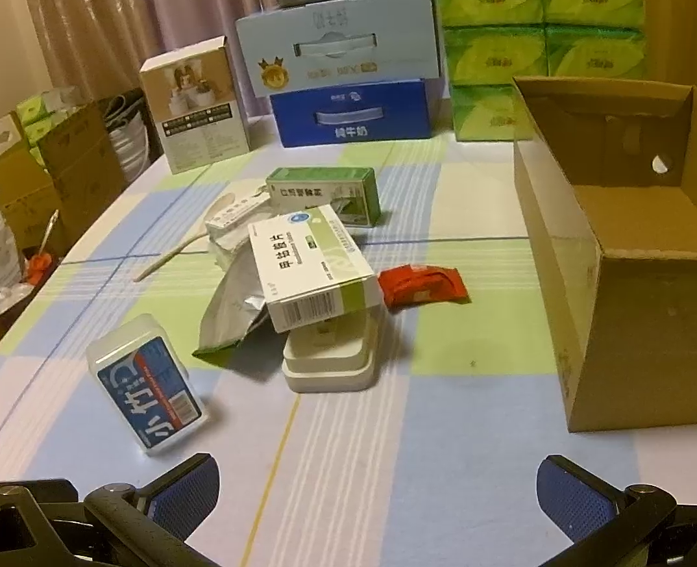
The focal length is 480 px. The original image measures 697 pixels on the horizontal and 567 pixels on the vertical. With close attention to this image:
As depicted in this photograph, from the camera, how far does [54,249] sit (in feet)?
3.979

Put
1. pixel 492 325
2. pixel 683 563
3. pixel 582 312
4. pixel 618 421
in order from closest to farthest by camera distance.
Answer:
pixel 683 563 → pixel 582 312 → pixel 618 421 → pixel 492 325

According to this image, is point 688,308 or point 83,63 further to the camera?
point 83,63

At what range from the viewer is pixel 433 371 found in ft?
1.099

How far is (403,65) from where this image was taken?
0.616 meters

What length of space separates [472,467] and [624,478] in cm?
9.4

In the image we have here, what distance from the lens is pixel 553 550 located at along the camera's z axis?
213 mm

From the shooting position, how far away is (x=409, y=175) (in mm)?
591

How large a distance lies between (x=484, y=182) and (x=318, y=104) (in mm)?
281

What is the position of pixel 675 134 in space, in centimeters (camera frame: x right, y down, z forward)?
(35.9, -18.0, 43.8)

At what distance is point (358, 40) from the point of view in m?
0.606

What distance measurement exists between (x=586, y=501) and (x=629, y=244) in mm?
396

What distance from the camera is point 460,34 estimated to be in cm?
55.7

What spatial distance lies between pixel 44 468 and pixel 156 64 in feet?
1.906

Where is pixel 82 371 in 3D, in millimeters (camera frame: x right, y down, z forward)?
(-255, 76, 409)

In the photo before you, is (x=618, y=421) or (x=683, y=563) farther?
(x=618, y=421)

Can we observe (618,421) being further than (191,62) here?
No

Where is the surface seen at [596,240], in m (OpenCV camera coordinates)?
(0.111, -0.022, 0.201)

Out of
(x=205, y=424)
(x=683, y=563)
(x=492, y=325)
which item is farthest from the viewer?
(x=492, y=325)

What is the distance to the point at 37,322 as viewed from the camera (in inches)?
19.54

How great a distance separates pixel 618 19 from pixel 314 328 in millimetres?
531

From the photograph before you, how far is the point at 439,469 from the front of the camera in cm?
27.0

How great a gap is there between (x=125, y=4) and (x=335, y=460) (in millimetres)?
1837
